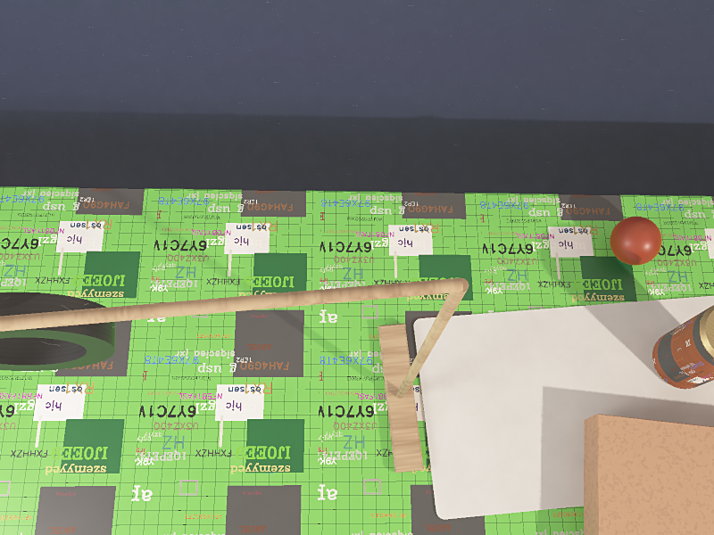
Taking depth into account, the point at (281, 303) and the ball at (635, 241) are 53.6cm apart.
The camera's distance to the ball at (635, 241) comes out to 85.8cm.
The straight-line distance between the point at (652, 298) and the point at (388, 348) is 31.8cm.
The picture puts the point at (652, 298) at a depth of 89.2cm.
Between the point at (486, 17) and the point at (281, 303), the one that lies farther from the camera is the point at (486, 17).
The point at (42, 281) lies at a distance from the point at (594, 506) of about 64.3cm.
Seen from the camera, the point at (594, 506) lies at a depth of 77.3cm.
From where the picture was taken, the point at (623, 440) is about 78.8cm away.
